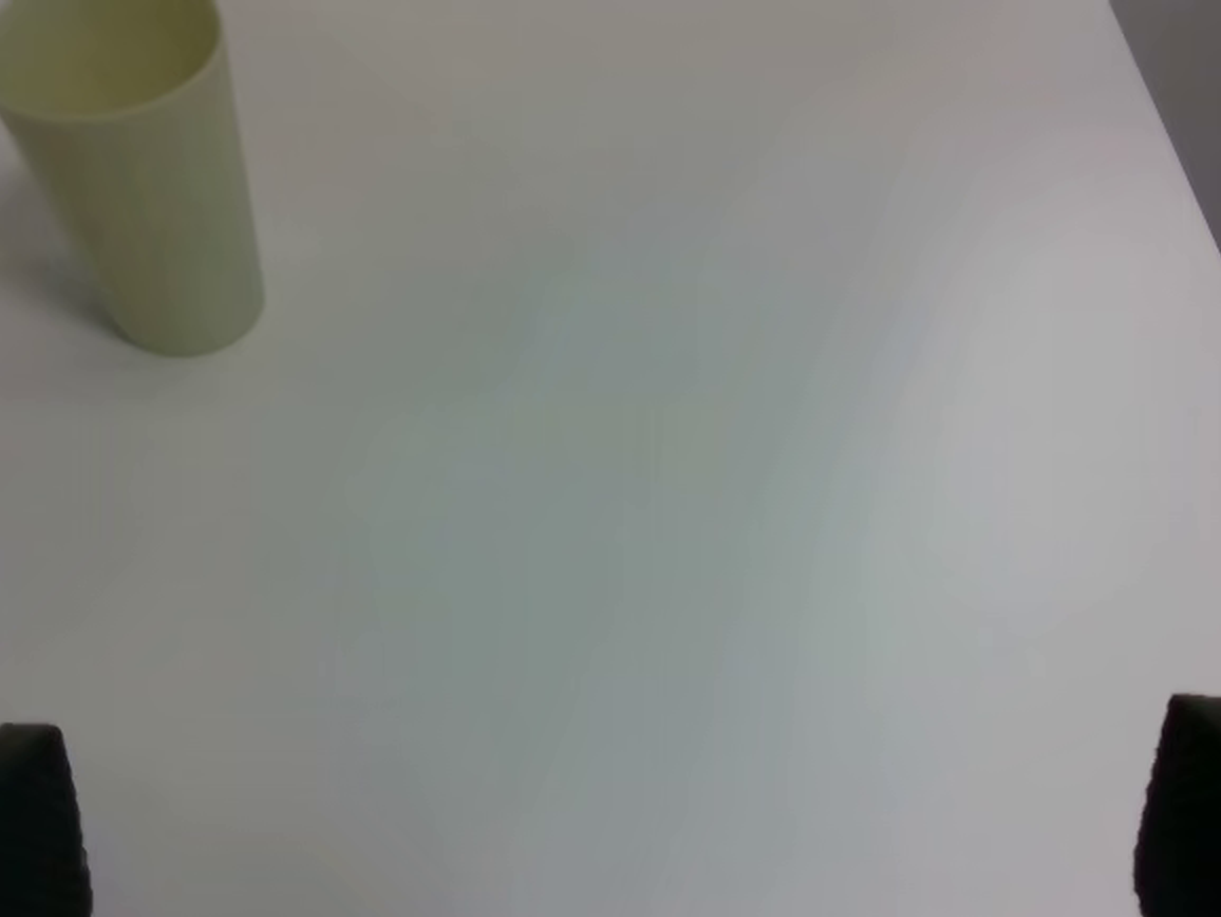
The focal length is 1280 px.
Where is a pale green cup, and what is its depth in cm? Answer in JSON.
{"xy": [132, 172], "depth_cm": 38.0}
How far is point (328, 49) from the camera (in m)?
0.581
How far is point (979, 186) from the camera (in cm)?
55.5
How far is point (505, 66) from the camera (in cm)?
58.4
